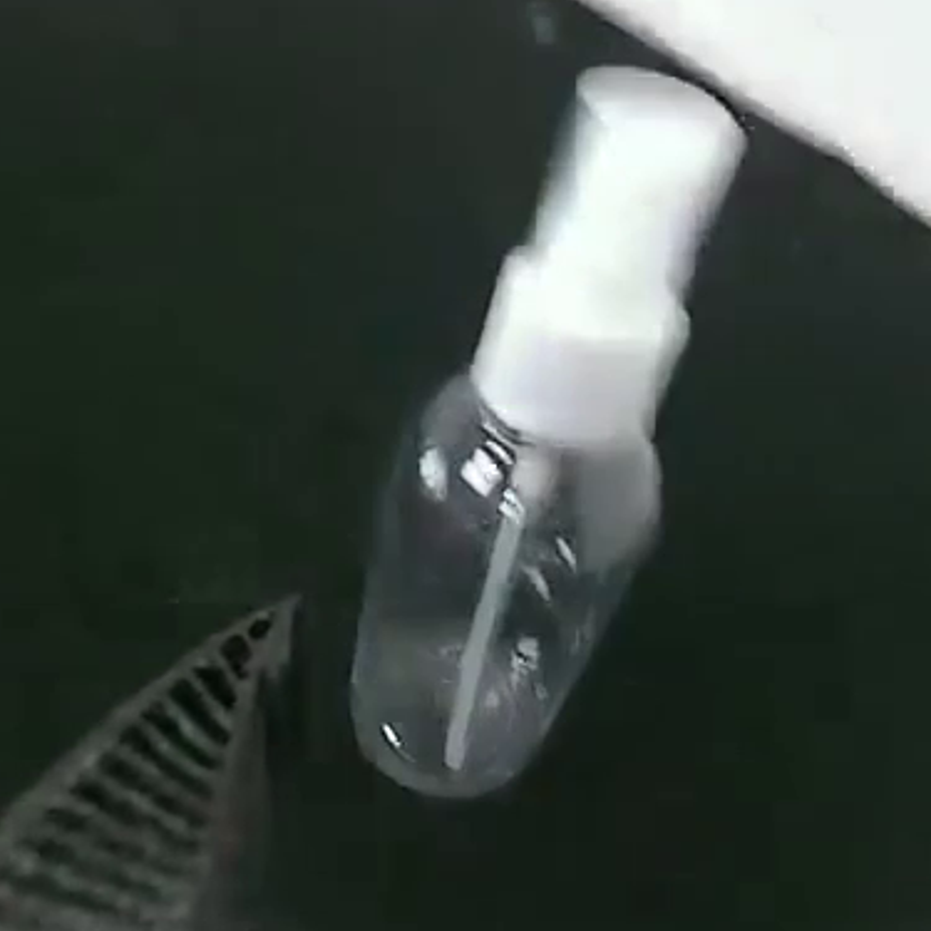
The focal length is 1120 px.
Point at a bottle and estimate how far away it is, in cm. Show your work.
Pixel: (520, 510)
Edges: (446, 385), (658, 489)
Size in pixels = sqrt((658 - 446)**2 + (489 - 385)**2) = 236 px
Physical size ~ 3.3 cm
Depth = focal length * physical size / size in pixels = 1120 * 3.3 / 236 = 15.7 cm
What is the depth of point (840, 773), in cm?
23.7
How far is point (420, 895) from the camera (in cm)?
20.9
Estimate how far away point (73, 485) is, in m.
0.252
